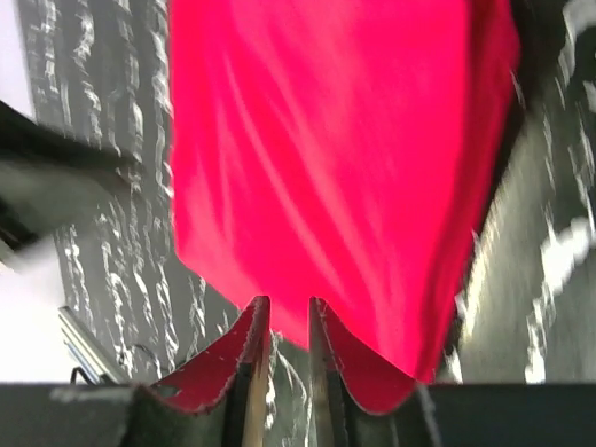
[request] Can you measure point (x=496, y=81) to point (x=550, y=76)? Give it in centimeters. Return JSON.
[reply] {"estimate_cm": 1.9}
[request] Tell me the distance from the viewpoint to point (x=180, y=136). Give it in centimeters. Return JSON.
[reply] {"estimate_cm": 29.9}
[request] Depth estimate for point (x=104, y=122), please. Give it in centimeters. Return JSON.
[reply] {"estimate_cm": 48.2}
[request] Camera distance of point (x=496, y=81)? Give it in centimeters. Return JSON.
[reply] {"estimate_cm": 17.8}
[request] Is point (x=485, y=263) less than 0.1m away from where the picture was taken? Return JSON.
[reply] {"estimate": false}
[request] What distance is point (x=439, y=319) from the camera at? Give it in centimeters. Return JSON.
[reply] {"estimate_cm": 21.5}
